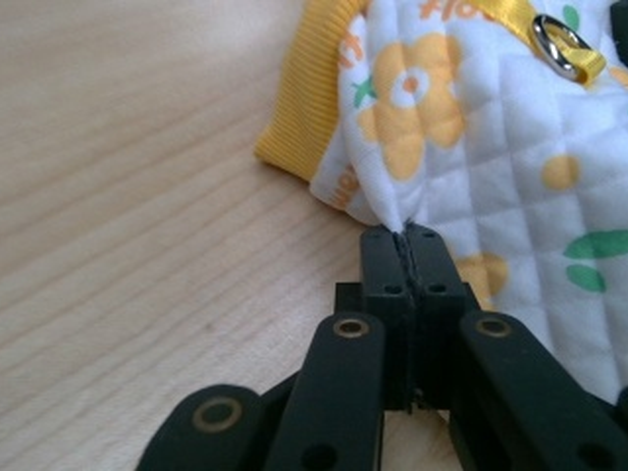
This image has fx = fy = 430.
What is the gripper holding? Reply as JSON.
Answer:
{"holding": "white quilted fabric with a flower print"}
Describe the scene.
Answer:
A black gripper pinches the edge of a white quilted fabric item printed with yellow flowers and green leaves. The item has yellow ribbed trim and a metal ring on a yellow strap. It lies on a light wood-grain surface.
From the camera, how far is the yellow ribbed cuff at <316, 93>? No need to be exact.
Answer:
About 12 centimetres.
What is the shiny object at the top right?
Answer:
A metal ring
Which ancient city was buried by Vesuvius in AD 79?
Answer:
Pompeii
